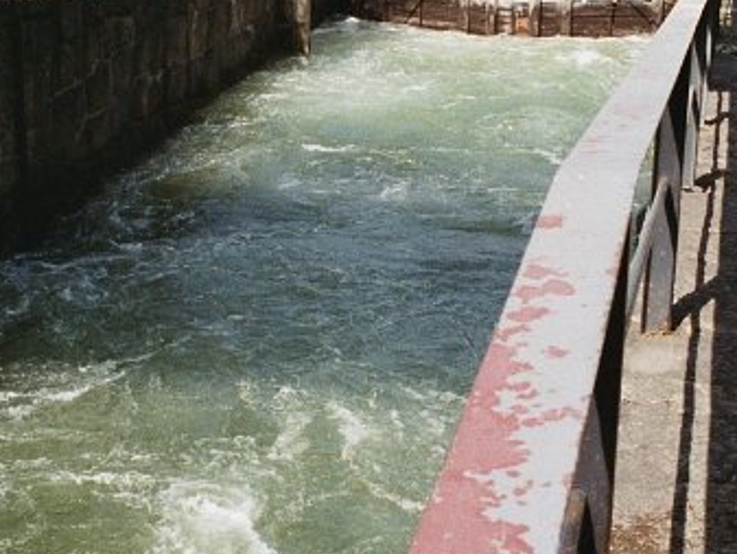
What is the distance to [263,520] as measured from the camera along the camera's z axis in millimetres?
11214

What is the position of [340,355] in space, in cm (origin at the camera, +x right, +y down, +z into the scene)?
(-26, 72, 1443)

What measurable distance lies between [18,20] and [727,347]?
1478cm

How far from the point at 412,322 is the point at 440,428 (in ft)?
9.11

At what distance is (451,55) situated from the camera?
31586 millimetres

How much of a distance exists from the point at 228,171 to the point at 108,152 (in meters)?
1.72

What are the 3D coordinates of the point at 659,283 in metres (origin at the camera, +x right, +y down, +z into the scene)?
(1.01, 0.02, 5.43)

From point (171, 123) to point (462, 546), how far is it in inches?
935

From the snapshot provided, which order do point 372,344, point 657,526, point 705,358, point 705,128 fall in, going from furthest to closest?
1. point 372,344
2. point 705,128
3. point 705,358
4. point 657,526

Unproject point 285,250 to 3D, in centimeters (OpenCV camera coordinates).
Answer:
(-96, -31, 1807)

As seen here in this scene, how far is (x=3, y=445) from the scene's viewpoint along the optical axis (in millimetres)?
12725

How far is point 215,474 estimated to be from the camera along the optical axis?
1203 centimetres

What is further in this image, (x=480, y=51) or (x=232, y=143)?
(x=480, y=51)

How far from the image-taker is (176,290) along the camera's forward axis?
54.6 ft

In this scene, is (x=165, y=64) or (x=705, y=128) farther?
(x=165, y=64)

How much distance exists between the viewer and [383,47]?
3255 cm

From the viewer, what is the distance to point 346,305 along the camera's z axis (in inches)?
627

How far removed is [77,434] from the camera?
42.1 ft

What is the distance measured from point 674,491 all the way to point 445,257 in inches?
535

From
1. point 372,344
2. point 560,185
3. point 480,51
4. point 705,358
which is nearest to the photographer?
point 560,185

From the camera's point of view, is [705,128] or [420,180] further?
[420,180]

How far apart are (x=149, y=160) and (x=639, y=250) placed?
18.4 metres

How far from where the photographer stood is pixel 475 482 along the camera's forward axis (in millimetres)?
1554
